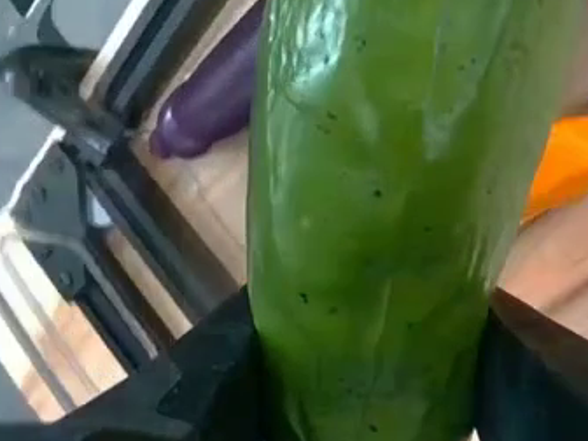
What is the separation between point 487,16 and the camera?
0.064 metres

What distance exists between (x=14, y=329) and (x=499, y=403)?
0.335 meters

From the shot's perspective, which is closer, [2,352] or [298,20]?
[298,20]

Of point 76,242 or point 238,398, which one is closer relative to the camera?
point 238,398

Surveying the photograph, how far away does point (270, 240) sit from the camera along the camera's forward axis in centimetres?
8.2

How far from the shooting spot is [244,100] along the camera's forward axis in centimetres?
21.4

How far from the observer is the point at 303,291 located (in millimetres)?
79

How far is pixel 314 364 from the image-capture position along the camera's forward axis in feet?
0.269

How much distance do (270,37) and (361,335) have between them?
1.69 inches

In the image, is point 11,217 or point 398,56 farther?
point 11,217

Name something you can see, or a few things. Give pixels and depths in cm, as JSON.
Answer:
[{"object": "purple eggplant", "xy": [209, 100], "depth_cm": 21.9}]

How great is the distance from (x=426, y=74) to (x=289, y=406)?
5.2 cm

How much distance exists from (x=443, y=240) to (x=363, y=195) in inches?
0.49

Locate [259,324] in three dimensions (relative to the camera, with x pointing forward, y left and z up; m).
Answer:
(0.087, 0.005, -0.016)

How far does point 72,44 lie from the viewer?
294 mm

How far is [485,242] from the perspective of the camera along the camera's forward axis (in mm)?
77

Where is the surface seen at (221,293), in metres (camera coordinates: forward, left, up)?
(0.258, 0.032, -0.033)

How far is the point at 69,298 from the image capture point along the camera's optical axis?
300 millimetres
